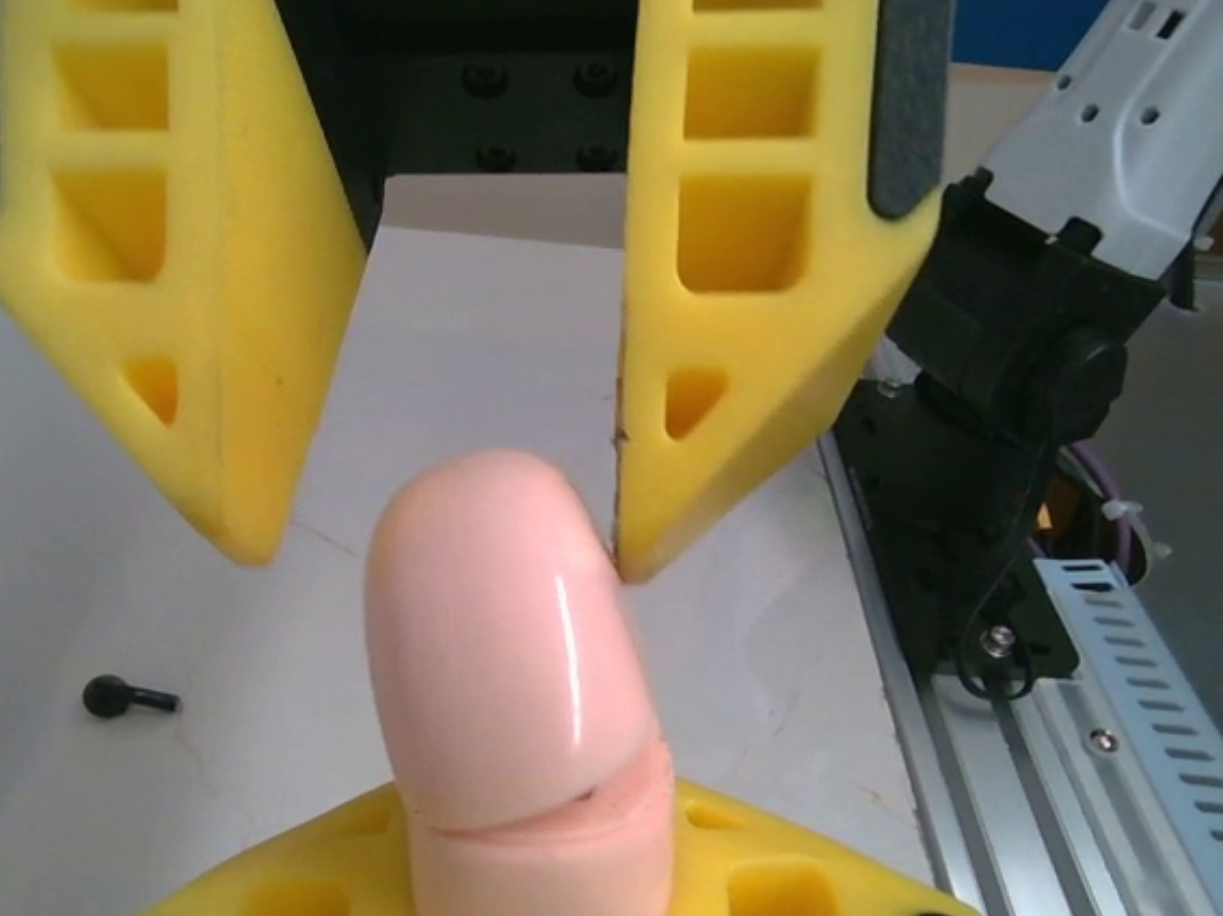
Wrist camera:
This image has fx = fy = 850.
If the earbud located at (128, 694) were slid straight toward the glossy pale-pink rounded disc, would it move right or left across the image?
right
For the earbud located at (128, 694) to have a smaller x coordinate than the glossy pale-pink rounded disc, which way must the x-axis increase across the image: left or right?
right
Would the earbud located at (128, 694) take up less of the picture if it were relocated to the glossy pale-pink rounded disc's position?
no
